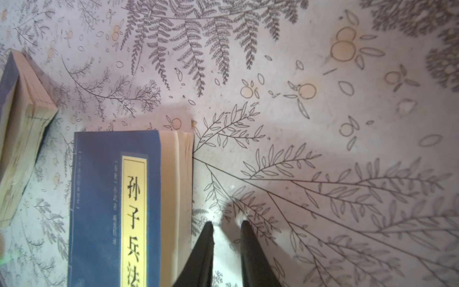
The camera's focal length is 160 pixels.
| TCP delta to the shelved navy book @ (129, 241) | 5.6 centimetres left, then 0.1 centimetres down, then 0.5 centimetres back |
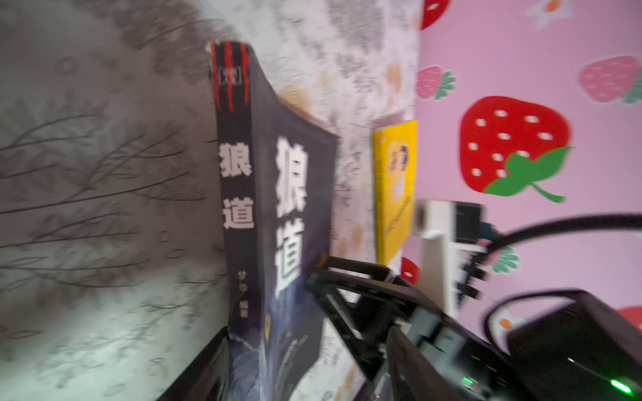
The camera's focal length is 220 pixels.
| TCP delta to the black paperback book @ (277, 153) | 1.7 centimetres left, then 6.2 centimetres up, then 4.1 centimetres forward |
